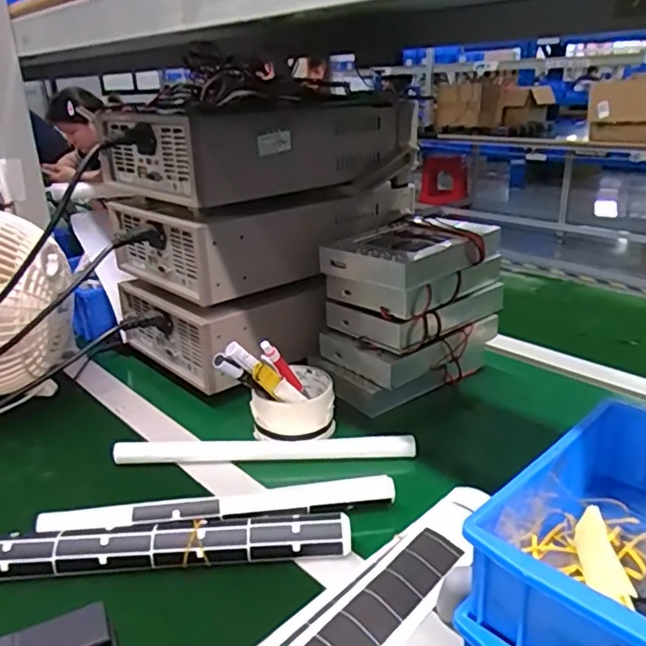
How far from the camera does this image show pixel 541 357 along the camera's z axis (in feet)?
2.578

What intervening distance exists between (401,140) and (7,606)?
2.156 ft

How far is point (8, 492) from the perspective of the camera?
0.556 metres

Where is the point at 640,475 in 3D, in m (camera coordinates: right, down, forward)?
(0.228, 0.110, 0.430)

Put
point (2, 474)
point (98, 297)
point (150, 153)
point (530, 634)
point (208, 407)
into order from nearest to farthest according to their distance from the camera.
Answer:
point (530, 634), point (2, 474), point (150, 153), point (208, 407), point (98, 297)

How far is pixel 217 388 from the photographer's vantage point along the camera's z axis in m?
0.688

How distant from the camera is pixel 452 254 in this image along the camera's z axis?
0.676m

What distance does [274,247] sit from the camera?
0.694 meters

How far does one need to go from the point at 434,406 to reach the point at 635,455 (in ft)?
0.992

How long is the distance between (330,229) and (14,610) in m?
0.512

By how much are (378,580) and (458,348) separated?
343 millimetres

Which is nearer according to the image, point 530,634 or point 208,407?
point 530,634

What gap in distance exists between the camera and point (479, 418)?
2.375ft

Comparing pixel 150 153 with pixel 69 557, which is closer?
pixel 69 557

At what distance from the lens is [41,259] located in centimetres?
64.3

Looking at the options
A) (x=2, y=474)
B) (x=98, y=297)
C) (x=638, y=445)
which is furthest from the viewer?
(x=98, y=297)

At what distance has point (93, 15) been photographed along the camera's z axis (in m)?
0.567

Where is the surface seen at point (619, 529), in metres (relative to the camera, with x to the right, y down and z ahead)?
(0.188, 0.131, 0.379)

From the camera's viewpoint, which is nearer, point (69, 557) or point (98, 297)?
point (69, 557)

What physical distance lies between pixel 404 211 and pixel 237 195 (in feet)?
0.837

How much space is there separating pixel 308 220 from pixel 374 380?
20.6 centimetres

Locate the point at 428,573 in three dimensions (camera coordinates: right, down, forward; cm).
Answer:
(7.8, 18.4, 43.8)

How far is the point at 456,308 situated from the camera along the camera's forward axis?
70.1 cm
